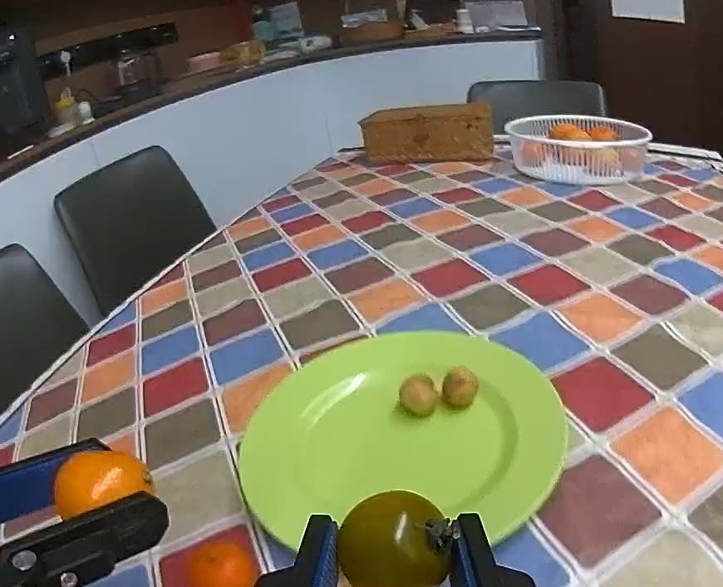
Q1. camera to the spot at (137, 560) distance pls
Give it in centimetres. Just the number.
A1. 28.3

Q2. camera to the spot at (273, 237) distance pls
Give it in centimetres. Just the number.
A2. 75.2

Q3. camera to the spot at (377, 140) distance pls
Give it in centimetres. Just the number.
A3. 100.3

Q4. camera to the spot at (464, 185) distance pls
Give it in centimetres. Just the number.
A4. 82.3

